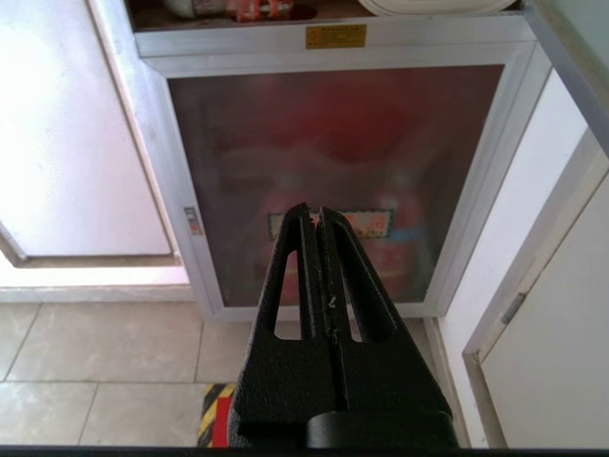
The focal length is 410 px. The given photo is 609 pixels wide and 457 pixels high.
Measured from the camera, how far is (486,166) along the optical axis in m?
0.829

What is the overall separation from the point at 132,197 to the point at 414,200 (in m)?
0.762

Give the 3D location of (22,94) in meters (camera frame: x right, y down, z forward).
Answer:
(-0.653, -0.311, 0.909)

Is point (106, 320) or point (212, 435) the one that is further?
point (106, 320)

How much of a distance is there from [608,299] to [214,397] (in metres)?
0.998

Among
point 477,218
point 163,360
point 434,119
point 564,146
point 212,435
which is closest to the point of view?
point 564,146

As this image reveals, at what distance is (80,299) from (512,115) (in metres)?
1.404

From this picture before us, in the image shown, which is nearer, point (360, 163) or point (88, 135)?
point (360, 163)

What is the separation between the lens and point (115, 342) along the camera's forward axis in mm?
1317

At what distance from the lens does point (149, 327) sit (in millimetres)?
1357

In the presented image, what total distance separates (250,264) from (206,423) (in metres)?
0.498

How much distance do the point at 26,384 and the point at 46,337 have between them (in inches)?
6.29

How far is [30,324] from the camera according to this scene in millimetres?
1349

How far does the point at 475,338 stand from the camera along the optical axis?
3.342ft

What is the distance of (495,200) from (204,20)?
676 mm

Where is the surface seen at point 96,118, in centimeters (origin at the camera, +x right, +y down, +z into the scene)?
(-50.4, -26.7, 96.2)

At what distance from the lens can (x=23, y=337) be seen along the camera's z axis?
4.315 ft

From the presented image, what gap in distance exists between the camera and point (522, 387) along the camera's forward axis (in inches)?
33.87

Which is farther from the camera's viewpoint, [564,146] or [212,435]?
[212,435]

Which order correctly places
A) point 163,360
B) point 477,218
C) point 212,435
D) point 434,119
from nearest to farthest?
point 434,119
point 477,218
point 212,435
point 163,360

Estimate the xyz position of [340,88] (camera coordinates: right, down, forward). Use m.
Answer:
(0.061, -0.240, 0.707)

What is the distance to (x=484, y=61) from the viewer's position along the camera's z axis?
2.243 feet

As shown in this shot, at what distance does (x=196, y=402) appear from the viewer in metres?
1.192
